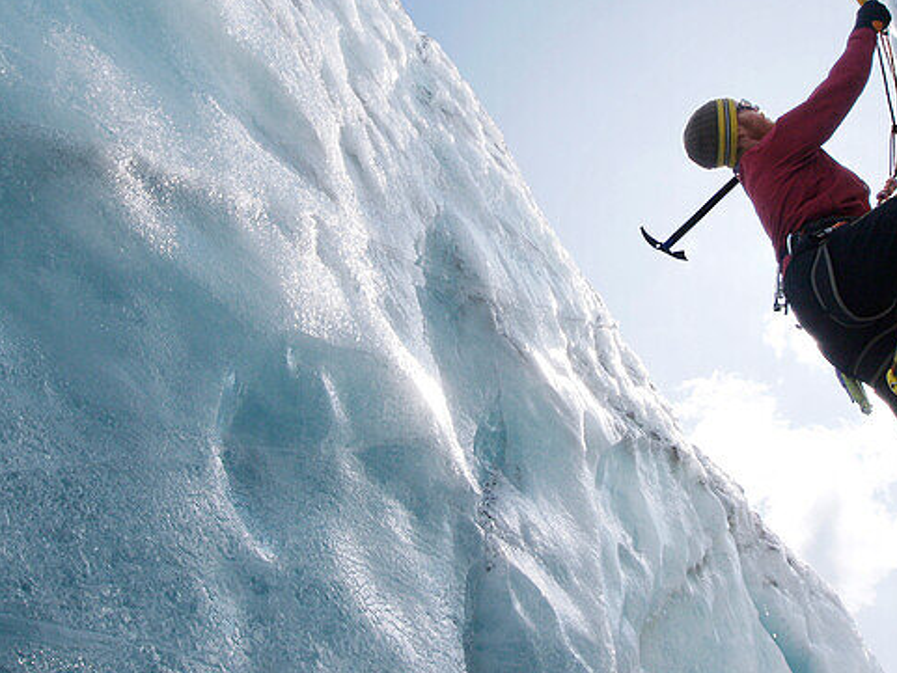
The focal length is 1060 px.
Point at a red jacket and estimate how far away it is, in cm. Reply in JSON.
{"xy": [800, 155], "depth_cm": 250.5}
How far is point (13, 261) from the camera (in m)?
1.471
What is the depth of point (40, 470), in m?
1.390
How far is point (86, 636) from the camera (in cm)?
135.3
